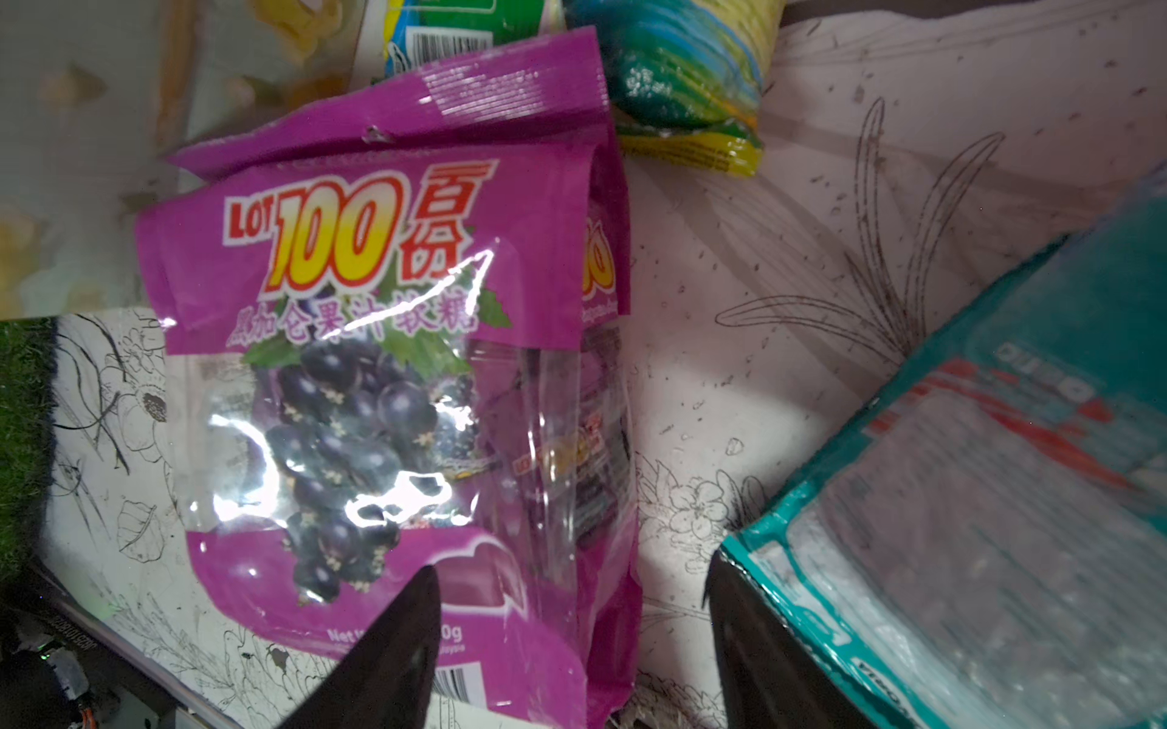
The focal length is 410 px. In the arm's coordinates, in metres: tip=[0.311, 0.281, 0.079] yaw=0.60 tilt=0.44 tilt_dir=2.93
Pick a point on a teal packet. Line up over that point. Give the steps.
Teal packet: pixel (979, 505)
Spot straight below the gripper: (571, 581)
Gap right in the picture ≈ 0.086 m
Gap up in the picture ≈ 0.021 m
Picture right, in the arm's axes = (cos(yaw), sin(yaw)) = (cos(0.60), sin(0.60)) = (0.825, 0.565)
Picture up, in the arm's axes = (-sin(yaw), cos(yaw)) = (-0.565, 0.825)
Move = gap right * picture right + gap up * picture up = 0.086 * (0.825, 0.565) + 0.021 * (-0.565, 0.825) = (0.059, 0.066) m
Goal = tip + move = (0.311, 0.281) + (0.059, 0.066) = (0.370, 0.347) m
Distance to move = sqrt(0.059^2 + 0.066^2) = 0.089 m
Lined up to begin with (within 0.02 m)? 0.089 >= 0.02, so no
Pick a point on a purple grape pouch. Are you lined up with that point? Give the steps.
Purple grape pouch: pixel (378, 378)
Spot straight below the gripper: (571, 581)
Gap right in the picture ≈ -0.049 m
Gap up in the picture ≈ 0.043 m
Picture right, in the arm's axes = (cos(yaw), sin(yaw)) = (cos(0.60), sin(0.60)) = (0.825, 0.565)
Picture up, in the arm's axes = (-sin(yaw), cos(yaw)) = (-0.565, 0.825)
Move = gap right * picture right + gap up * picture up = -0.049 * (0.825, 0.565) + 0.043 * (-0.565, 0.825) = (-0.065, 0.008) m
Goal = tip + move = (0.311, 0.281) + (-0.065, 0.008) = (0.246, 0.289) m
Distance to move = sqrt((-0.065)^2 + 0.008^2) = 0.065 m
Lined up (within 0.02 m)? 0.065 >= 0.02, so no
